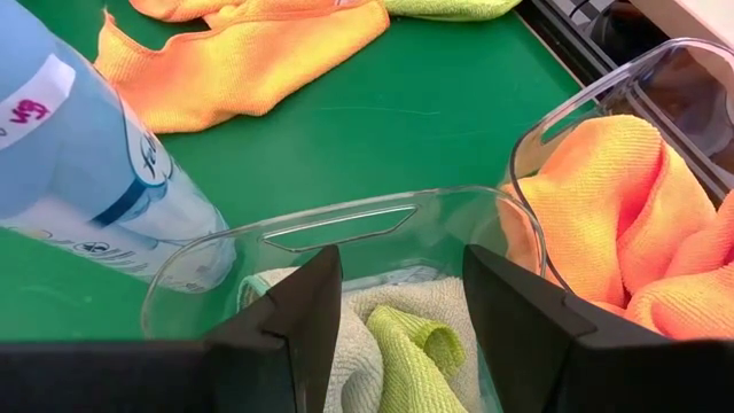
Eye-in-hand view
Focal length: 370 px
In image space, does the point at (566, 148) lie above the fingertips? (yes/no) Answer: Yes.
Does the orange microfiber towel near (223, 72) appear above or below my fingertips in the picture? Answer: Above.
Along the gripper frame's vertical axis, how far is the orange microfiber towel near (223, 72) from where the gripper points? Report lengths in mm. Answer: Up: 51 mm.
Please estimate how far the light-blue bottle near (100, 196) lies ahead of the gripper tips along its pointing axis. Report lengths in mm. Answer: 22 mm.
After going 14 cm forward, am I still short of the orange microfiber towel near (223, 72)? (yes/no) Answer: Yes.
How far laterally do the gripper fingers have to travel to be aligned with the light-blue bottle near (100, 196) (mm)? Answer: Left: 101 mm.
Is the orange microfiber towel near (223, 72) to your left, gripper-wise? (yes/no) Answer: Yes.
